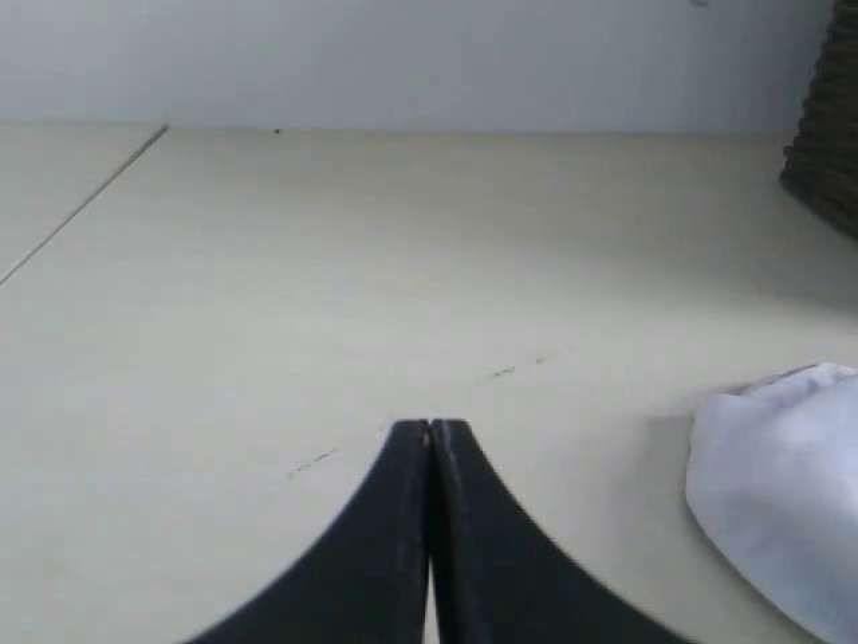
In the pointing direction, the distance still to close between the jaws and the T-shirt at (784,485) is 6 inches.
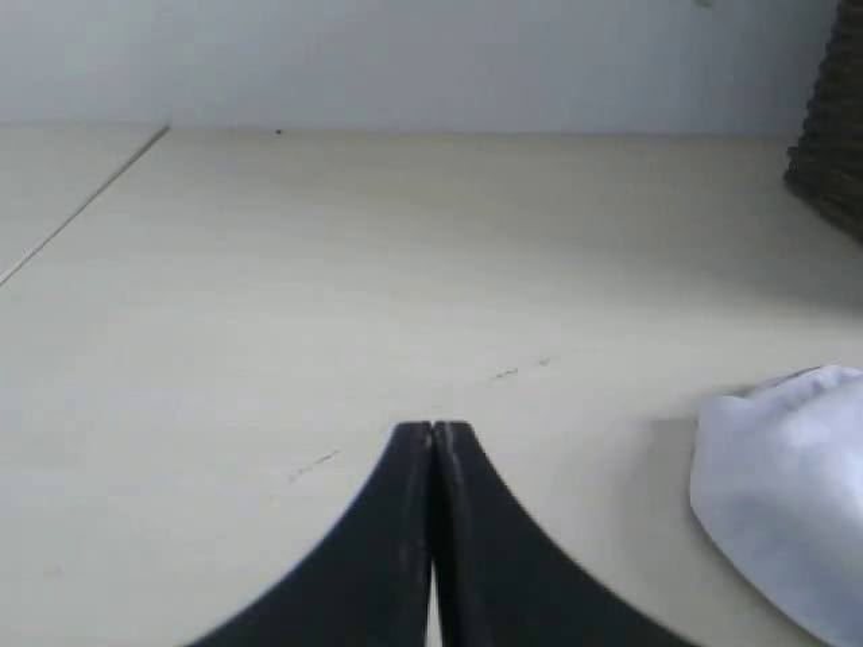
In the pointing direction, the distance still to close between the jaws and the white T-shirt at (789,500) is 6 inches.
